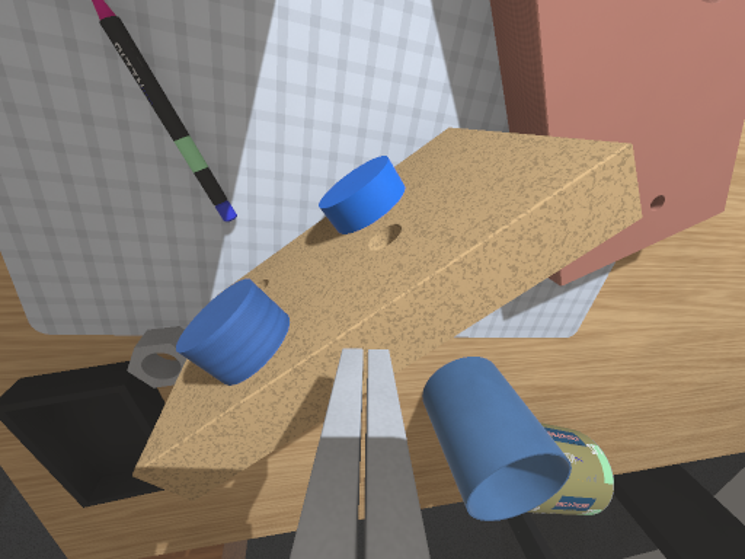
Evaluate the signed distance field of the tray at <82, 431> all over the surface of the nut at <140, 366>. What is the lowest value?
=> 0.5 cm.
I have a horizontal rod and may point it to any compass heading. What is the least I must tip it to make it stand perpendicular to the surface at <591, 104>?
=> 90°.
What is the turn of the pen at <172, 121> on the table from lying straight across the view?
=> 71°.
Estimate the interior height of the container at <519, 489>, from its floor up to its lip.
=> 8.1 cm.
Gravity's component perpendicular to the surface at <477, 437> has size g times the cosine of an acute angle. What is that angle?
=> 89°.
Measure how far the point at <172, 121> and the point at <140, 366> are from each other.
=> 13.7 cm.
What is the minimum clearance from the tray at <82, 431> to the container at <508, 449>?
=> 19.3 cm.
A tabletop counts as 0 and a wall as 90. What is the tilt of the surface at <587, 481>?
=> 40°.
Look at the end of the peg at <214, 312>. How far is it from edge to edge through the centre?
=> 3.1 cm.
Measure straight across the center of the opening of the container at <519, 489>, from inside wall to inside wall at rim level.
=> 7.1 cm.
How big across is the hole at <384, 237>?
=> 1.5 cm.
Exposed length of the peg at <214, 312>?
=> 1.9 cm.
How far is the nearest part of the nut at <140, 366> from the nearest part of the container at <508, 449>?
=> 17.5 cm.
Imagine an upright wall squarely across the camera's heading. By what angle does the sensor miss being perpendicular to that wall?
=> 30°.
